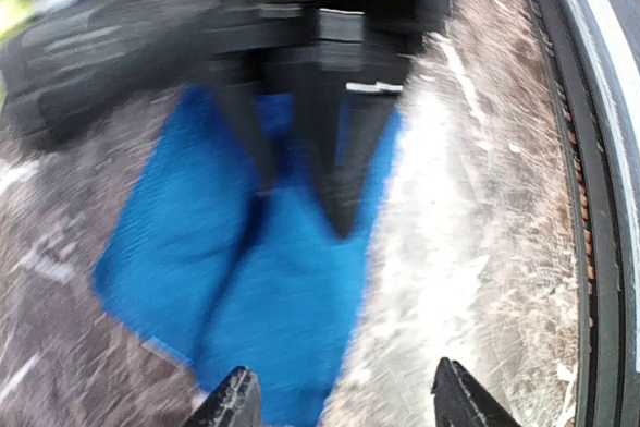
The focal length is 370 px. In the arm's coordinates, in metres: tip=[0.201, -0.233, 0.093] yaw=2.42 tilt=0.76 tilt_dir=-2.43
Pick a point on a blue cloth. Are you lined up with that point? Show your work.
Blue cloth: pixel (272, 310)
Spot straight below the gripper: (334, 363)
Gap right in the image ≈ -0.023 m
Gap up in the image ≈ 0.020 m
Image right, in the arm's axes = (cos(yaw), sin(yaw)) = (cos(2.42), sin(2.42)) = (-0.751, 0.661)
Image up, in the arm's axes = (-sin(yaw), cos(yaw)) = (-0.661, -0.751)
Move = gap right × image right + gap up × image up = -0.023 × (-0.751, 0.661) + 0.020 × (-0.661, -0.751) = (0.004, -0.030) m
Goal = tip + move = (0.201, -0.233) + (0.004, -0.030) = (0.205, -0.263) m
Length of the move = √(0.004² + (-0.030)²) = 0.030 m
Lined up (within 0.02 m)? 0.030 ≥ 0.02, so no
